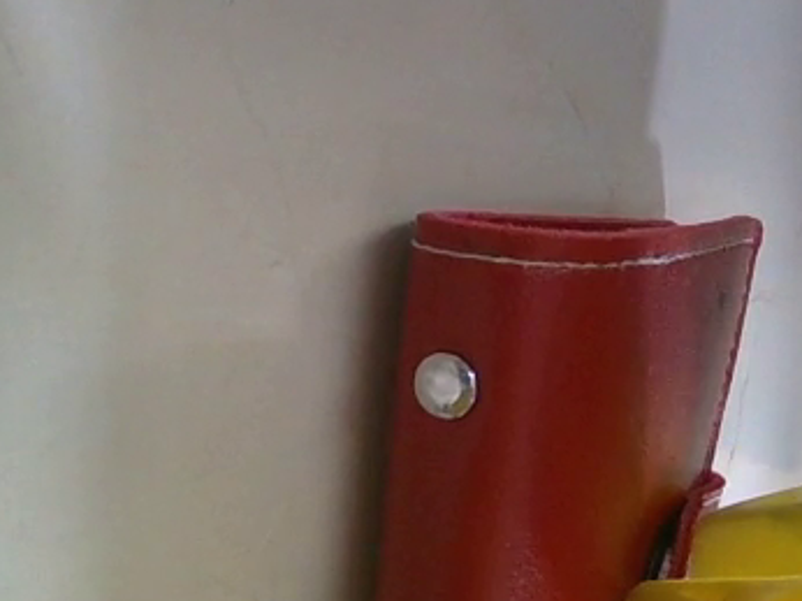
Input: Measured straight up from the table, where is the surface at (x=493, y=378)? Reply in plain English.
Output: Relative to the table, the height of the surface at (x=493, y=378) is 1.6 cm.
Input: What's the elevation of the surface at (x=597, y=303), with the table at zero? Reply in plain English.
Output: The surface at (x=597, y=303) is 1.9 cm above the table.
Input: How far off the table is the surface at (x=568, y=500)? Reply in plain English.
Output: Relative to the table, the height of the surface at (x=568, y=500) is 1.9 cm.
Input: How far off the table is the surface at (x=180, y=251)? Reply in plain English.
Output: Relative to the table, the height of the surface at (x=180, y=251) is 0.0 cm.
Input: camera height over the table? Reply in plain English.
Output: The camera is 6.5 cm above the table.
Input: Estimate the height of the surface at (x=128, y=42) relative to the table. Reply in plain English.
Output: Relative to the table, the height of the surface at (x=128, y=42) is 0.0 cm.
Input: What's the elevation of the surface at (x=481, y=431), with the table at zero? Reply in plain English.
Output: The surface at (x=481, y=431) is 1.5 cm above the table.
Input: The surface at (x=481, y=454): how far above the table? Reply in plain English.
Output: Measured up from the table, the surface at (x=481, y=454) is at 1.6 cm.
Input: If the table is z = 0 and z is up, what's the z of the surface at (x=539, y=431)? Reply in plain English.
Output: The surface at (x=539, y=431) is 1.8 cm above the table.
